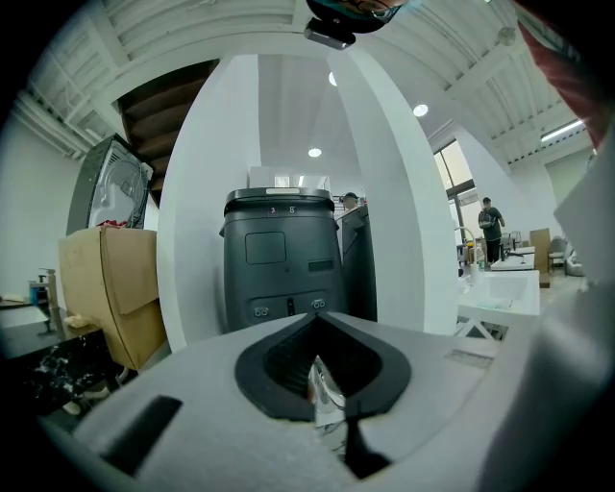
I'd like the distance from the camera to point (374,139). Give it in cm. 47.7 cm
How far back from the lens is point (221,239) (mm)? 841 mm
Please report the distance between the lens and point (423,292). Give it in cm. 33.7 cm
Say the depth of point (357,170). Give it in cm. 589.1 cm
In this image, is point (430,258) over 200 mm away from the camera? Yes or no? yes
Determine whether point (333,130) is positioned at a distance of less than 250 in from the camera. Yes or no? yes
